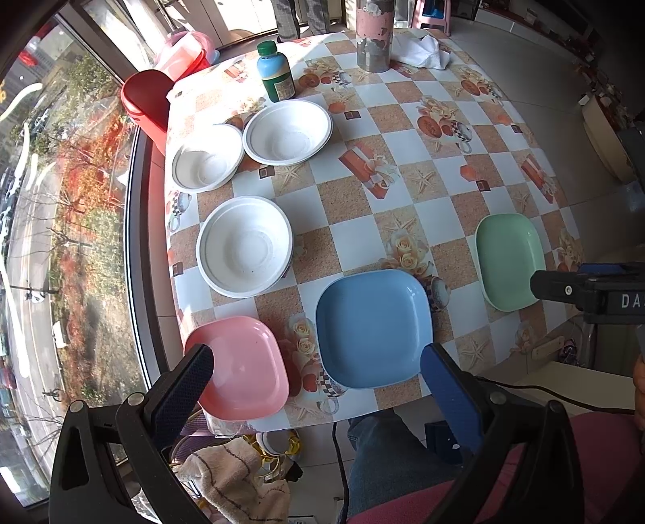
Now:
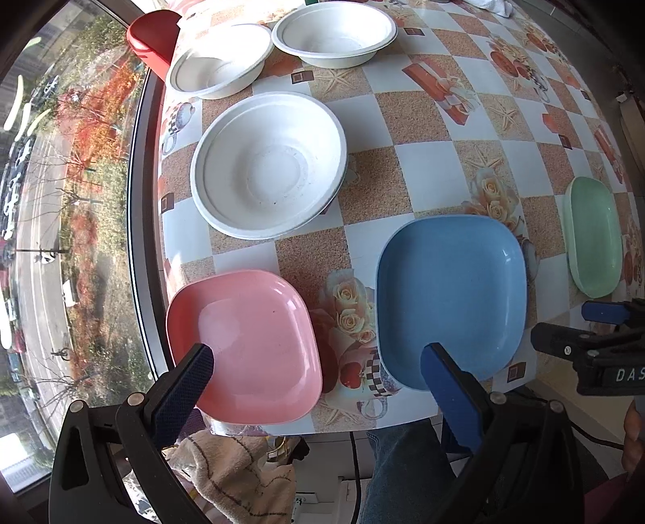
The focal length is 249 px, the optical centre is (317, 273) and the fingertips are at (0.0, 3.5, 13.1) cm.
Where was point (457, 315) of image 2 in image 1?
[378, 338]
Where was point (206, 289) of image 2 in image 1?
[210, 330]
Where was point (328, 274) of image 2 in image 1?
[289, 316]
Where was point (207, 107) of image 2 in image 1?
[200, 196]
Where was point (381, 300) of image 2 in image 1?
[322, 332]
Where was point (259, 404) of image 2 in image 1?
[246, 405]
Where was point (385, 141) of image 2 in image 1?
[323, 223]
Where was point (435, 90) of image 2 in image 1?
[363, 172]
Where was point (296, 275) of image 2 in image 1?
[269, 318]
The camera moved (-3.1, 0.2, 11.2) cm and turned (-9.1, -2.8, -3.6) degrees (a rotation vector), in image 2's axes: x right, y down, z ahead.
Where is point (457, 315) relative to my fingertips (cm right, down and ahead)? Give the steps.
Match in image 1: (378, 338)
Lens distortion: too large to triangulate
Depth by eye ≈ 18.5 cm
Right of the camera ≈ 11.9 cm
Down from the camera ≈ 3.5 cm
From the fingertips = (right, down, depth) - fingertips = (11.9, 3.5, 18.5) - (0.0, 3.5, 13.1) = (11.9, 0.0, 5.4) cm
Would the fingertips close on that exact spot? no
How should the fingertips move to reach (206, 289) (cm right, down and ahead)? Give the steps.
Match in image 1: (210, 330)
Lens distortion: too large to triangulate
Depth by eye ≈ 20.4 cm
Right of the camera ≈ -9.8 cm
Down from the camera ≈ 1.4 cm
From the fingertips = (right, down, depth) - fingertips = (-9.8, 1.4, 20.4) - (0.0, 3.5, 13.1) = (-9.8, -2.1, 7.3) cm
Would the fingertips close on that exact spot? no
